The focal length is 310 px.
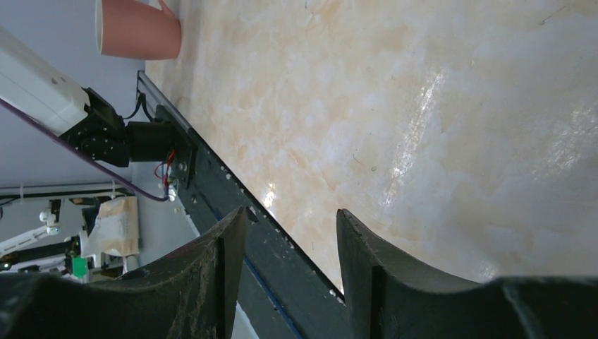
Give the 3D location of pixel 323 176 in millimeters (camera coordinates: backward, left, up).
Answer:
(-227, -18, -4)

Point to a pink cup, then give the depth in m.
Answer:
(137, 32), 0.414 m

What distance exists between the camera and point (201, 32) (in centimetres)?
39.9

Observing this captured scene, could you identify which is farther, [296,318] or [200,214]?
[200,214]

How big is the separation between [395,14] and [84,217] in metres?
0.911

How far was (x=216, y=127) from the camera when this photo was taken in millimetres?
374

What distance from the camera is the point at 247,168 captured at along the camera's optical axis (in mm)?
317

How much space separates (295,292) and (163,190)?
0.373 meters

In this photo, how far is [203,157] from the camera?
15.99 inches

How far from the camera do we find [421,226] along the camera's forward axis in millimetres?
167

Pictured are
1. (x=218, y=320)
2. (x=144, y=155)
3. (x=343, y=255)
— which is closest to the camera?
(x=218, y=320)

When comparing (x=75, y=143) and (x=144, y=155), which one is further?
(x=144, y=155)

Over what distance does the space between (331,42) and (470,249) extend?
0.514ft

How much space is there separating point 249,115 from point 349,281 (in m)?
0.231

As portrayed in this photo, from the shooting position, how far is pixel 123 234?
27.88 inches

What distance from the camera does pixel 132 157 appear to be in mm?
446

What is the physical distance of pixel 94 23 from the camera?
604 mm

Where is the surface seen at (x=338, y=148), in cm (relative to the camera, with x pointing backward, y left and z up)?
(-21.4, -2.7, 1.6)
